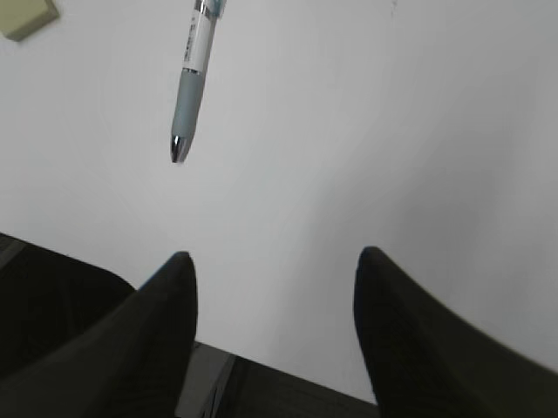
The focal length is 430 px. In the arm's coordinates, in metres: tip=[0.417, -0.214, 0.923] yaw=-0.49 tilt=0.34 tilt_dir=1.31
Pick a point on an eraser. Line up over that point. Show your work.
Eraser: pixel (22, 16)
Spot straight below the gripper: (290, 213)
Offset right in the picture: about -0.152 m
Offset up in the picture: about 0.114 m
Picture right, in the arm's axes = (cos(yaw), sin(yaw)) = (cos(-0.49), sin(-0.49)) = (0.882, -0.471)
Picture up, in the arm's axes = (-sin(yaw), cos(yaw)) = (0.471, 0.882)
Move = offset right * picture right + offset up * picture up = -0.152 * (0.882, -0.471) + 0.114 * (0.471, 0.882) = (-0.080, 0.172) m
New position = tip + move = (0.417, -0.214) + (-0.080, 0.172) = (0.337, -0.042) m
Distance to move = sqrt((-0.080)^2 + 0.172^2) = 0.190 m
Lined up before moving (within 0.02 m)? 0.190 >= 0.02, so no
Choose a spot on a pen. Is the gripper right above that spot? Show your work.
Pen: pixel (187, 99)
Spot straight below the gripper: (290, 213)
Offset right in the picture: about -0.059 m
Offset up in the picture: about 0.067 m
Picture right, in the arm's axes = (cos(yaw), sin(yaw)) = (cos(-0.49), sin(-0.49)) = (0.882, -0.471)
Picture up, in the arm's axes = (-sin(yaw), cos(yaw)) = (0.471, 0.882)
Move = offset right * picture right + offset up * picture up = -0.059 * (0.882, -0.471) + 0.067 * (0.471, 0.882) = (-0.020, 0.087) m
New position = tip + move = (0.417, -0.214) + (-0.020, 0.087) = (0.397, -0.127) m
Distance to move = sqrt((-0.020)^2 + 0.087^2) = 0.089 m
Lined up (within 0.02 m)? 0.089 >= 0.02, so no
